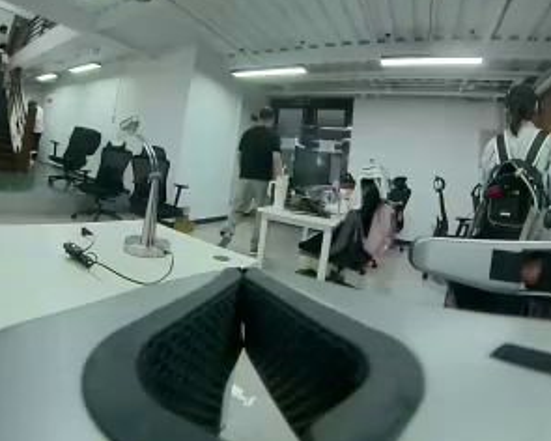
<question>For the white table at x=10, y=286 and the slim silver desk lamp at x=150, y=219, whose distance to the camera is larger? Reply in plain English.</question>
<answer>The slim silver desk lamp is the farther one.</answer>
<question>Let me know the depth of the spot at pixel x=249, y=60. A rough figure will do. Reply in plain English.</question>
<answer>Its depth is about 3.8 meters.</answer>
<question>Looking at this photo, is the spot at pixel x=215, y=6 or the spot at pixel x=221, y=129 farther from where the picture was taken? Reply in plain English.</question>
<answer>The spot at pixel x=221, y=129, I'd say.</answer>
